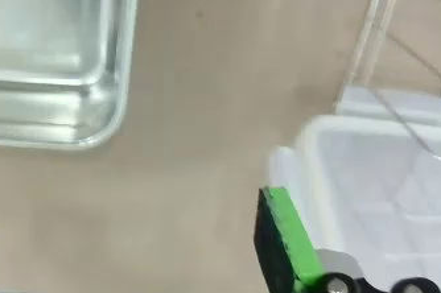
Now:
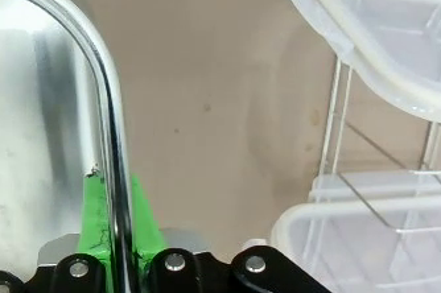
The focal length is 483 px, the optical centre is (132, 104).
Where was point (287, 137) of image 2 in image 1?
[319, 40]
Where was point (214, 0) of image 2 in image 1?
out of view
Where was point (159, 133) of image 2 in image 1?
[179, 15]
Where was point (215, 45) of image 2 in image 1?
out of view
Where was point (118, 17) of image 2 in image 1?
out of view
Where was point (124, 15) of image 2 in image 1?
out of view
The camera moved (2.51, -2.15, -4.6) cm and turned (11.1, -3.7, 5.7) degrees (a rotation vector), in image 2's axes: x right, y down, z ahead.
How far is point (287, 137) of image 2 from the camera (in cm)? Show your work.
In image 1: (319, 40)
Lens distortion: too large to triangulate
Depth ~ 33.0 cm
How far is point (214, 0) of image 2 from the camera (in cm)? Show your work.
In image 1: out of view, so can't triangulate
Depth ~ 29.9 cm
